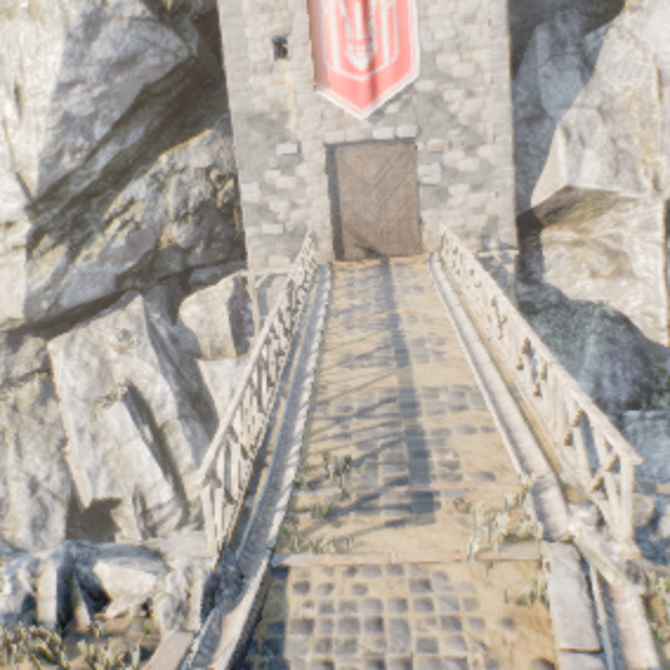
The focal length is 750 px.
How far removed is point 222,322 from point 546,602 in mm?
20340

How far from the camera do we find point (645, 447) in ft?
72.0

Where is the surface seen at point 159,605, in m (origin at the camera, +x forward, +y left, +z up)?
(7.69, 1.81, -2.73)

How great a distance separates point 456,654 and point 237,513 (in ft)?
10.6

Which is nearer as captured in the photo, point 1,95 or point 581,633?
point 581,633

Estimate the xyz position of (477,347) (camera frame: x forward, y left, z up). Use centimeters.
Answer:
(1526, -276, -22)

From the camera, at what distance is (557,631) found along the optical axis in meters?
7.10

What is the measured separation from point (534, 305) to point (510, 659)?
19.9 m

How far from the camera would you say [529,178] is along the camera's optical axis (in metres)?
25.7

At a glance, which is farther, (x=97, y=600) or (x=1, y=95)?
(x=1, y=95)

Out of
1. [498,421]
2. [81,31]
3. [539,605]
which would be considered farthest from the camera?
[81,31]

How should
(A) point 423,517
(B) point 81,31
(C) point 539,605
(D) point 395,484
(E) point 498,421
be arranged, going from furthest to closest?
1. (B) point 81,31
2. (E) point 498,421
3. (D) point 395,484
4. (A) point 423,517
5. (C) point 539,605

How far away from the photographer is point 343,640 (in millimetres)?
7575

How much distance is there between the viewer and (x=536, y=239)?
26.2 metres

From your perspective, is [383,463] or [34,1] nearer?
[383,463]

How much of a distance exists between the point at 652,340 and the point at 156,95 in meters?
18.1

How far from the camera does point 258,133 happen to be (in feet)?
81.2

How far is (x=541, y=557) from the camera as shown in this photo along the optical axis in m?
8.37

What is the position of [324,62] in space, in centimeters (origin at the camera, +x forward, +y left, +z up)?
(2397, 41, 883)

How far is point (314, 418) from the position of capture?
12.4 metres

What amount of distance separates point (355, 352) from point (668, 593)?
8.82 meters

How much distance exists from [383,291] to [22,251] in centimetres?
1305

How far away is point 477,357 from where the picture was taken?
1477 cm
